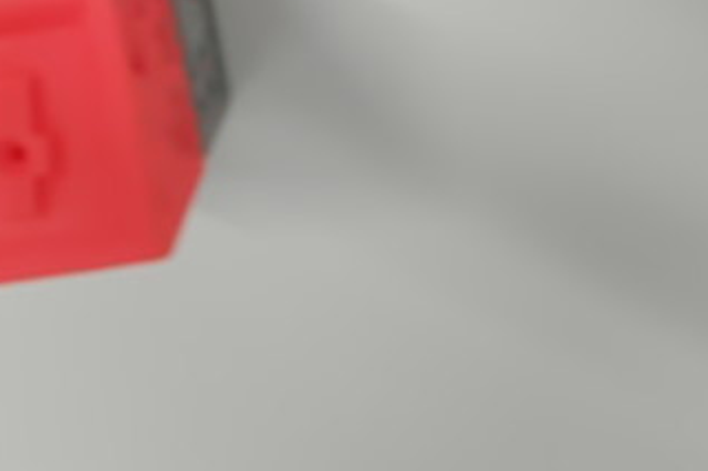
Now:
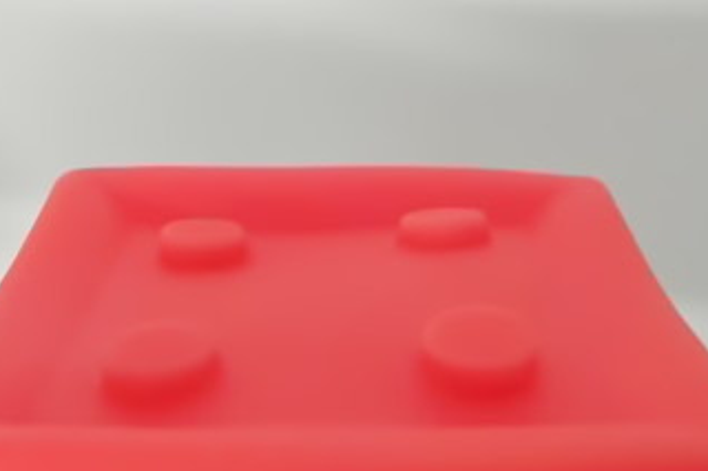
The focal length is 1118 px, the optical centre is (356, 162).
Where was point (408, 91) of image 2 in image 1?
[603, 127]
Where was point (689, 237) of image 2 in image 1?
out of view
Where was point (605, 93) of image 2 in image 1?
out of view
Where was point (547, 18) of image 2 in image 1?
out of view
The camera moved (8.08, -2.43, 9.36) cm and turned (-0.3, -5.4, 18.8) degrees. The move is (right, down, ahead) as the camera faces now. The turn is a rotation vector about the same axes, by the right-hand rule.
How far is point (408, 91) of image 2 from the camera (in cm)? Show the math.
In image 1: (603, 127)
Lens distortion: small
Without the rotation = (603, 127) rotated by (0.3, 5.4, -18.8) degrees = (688, 23)
Disparity in x = 688 - 408 = 280 px
Pixels from centre = 688 - 356 = 332 px
Depth = (focal length · move right - pixels from centre · move ahead) / disparity = (1118 · 8.08 - 332 · 9.36) / 280 = (9033.44 - 3107.52) / 280 = 5925.92 / 280 = 21.2 cm
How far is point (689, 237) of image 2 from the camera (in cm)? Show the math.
In image 1: out of view, so can't triangulate
Depth ≈ 21.9 cm
